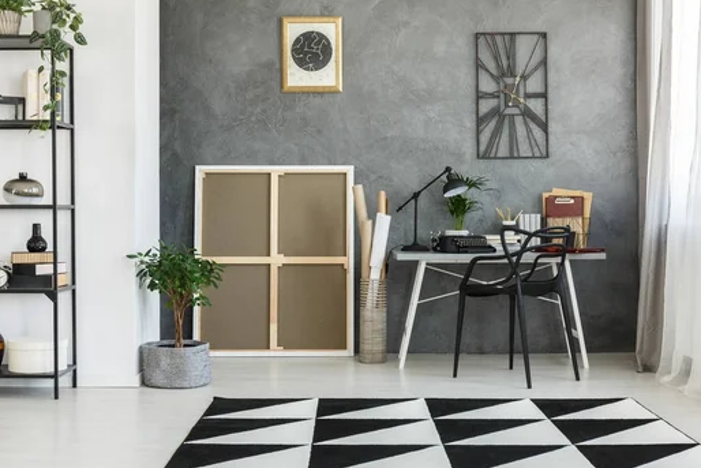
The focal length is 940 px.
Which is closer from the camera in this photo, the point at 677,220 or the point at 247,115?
the point at 677,220

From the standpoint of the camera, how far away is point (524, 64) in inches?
244

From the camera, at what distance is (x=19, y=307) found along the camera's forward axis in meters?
5.12

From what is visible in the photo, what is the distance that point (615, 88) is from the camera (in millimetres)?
6251

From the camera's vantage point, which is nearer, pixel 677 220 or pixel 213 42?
pixel 677 220

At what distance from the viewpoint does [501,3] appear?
620cm

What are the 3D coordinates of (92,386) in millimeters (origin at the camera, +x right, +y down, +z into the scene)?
(-1425, 843, 5142)

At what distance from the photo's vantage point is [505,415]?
14.4 ft

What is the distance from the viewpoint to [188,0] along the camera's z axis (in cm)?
619

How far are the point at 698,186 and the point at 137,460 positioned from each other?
3.11m

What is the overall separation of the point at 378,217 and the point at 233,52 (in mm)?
1512

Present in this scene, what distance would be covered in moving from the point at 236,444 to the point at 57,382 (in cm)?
138

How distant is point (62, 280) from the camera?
16.2 feet

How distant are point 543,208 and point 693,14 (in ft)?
5.08

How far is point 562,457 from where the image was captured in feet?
11.9

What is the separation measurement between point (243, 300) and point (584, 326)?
7.46ft

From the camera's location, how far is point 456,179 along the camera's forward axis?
585 cm

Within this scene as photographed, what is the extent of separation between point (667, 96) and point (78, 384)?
374 cm

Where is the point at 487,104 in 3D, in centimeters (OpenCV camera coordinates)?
(91, -86, 621)

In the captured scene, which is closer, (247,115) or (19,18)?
(19,18)

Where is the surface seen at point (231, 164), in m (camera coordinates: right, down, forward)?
(-0.79, -0.46, 6.21)
